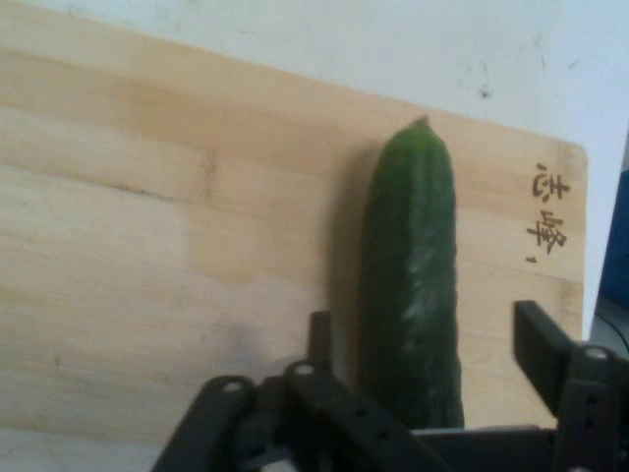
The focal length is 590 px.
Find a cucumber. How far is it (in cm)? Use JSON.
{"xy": [413, 276], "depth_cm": 21.2}
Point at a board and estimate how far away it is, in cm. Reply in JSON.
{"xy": [148, 247], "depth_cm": 23.5}
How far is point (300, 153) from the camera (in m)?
0.258
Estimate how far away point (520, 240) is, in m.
0.270
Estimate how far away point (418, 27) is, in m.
0.291
